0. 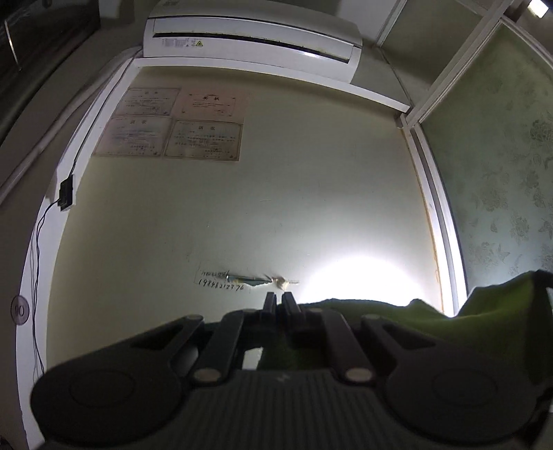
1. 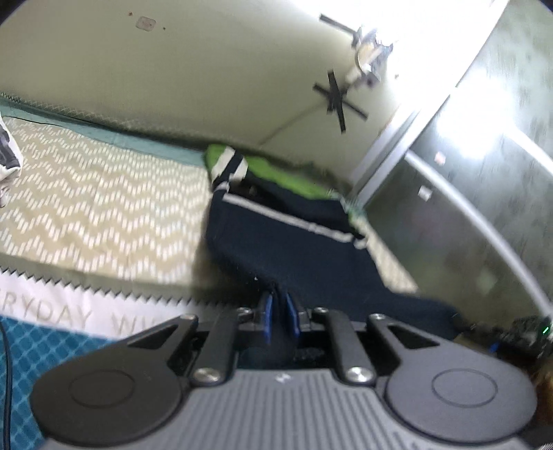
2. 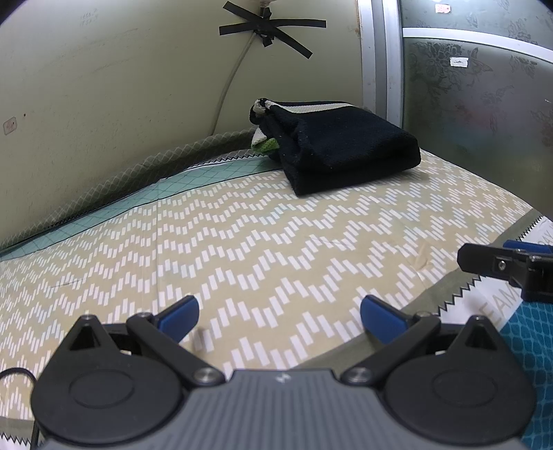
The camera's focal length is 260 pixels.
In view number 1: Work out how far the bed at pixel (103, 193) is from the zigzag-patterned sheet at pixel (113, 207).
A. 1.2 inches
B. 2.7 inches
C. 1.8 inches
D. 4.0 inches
A.
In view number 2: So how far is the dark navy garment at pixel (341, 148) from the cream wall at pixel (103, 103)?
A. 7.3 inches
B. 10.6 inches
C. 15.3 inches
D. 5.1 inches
C.
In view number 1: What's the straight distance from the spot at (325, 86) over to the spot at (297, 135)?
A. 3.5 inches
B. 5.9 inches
B.
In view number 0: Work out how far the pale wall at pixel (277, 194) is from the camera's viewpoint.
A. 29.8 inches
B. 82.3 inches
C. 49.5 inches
A.
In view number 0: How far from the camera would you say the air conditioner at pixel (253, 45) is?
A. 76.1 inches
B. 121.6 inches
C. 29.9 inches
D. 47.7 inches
C.
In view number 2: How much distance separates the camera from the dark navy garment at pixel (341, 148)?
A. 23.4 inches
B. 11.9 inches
B.
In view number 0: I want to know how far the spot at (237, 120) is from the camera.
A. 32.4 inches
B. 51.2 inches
A.
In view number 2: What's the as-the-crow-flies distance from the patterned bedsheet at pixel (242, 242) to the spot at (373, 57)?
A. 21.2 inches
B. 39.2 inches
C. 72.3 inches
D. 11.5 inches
A.
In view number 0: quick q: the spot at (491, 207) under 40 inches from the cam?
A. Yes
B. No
A.
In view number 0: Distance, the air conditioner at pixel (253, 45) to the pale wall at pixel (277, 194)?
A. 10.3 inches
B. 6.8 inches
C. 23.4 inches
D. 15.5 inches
C.
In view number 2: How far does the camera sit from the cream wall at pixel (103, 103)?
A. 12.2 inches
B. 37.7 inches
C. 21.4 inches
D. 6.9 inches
A.
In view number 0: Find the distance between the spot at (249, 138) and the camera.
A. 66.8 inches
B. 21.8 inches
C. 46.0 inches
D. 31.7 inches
D.
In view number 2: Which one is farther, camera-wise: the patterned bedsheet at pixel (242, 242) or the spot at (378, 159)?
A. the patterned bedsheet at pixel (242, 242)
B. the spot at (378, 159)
B.
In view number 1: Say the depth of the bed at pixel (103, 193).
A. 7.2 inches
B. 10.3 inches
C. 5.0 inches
B.
